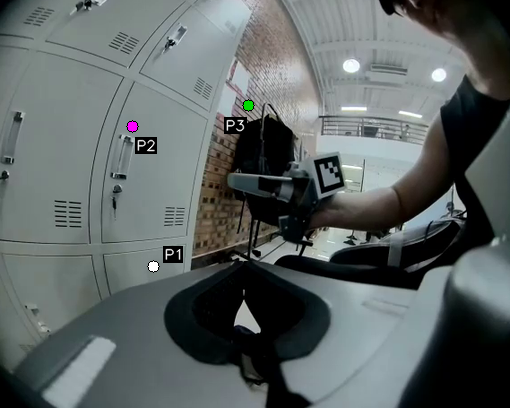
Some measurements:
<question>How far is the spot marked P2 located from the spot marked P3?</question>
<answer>124.9 centimeters.</answer>
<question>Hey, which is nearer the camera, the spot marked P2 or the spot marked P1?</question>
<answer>The spot marked P2.</answer>
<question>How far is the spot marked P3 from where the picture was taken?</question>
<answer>116.0 centimeters.</answer>
